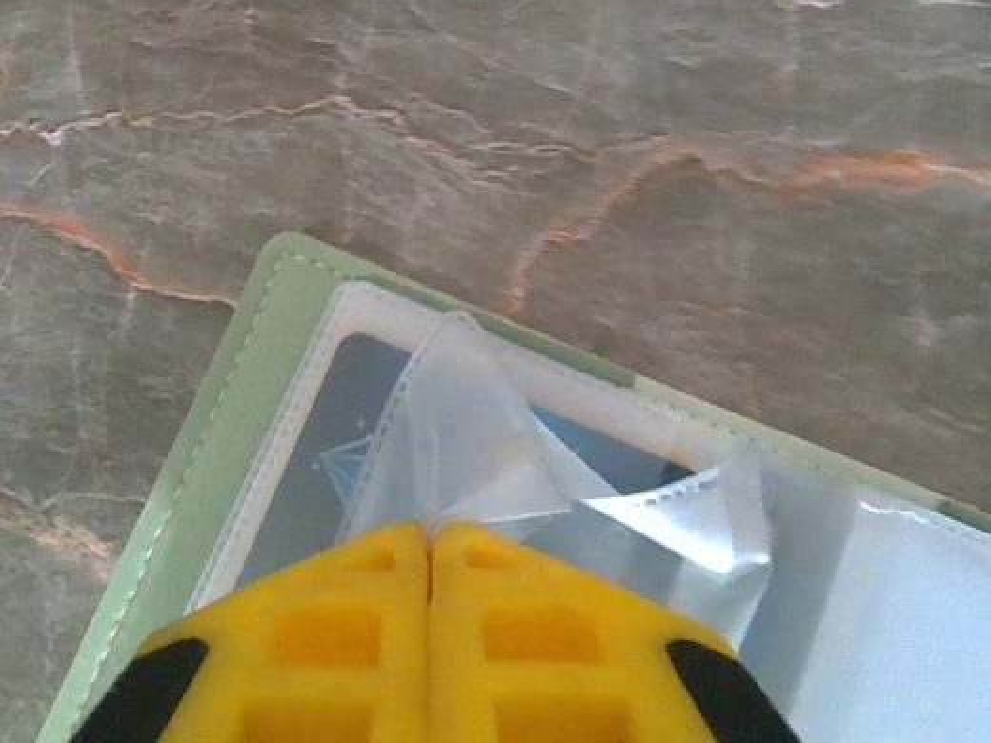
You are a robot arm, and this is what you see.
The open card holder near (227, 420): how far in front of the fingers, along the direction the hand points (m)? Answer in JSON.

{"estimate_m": 0.025}

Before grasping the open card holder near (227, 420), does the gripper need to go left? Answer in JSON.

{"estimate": true}

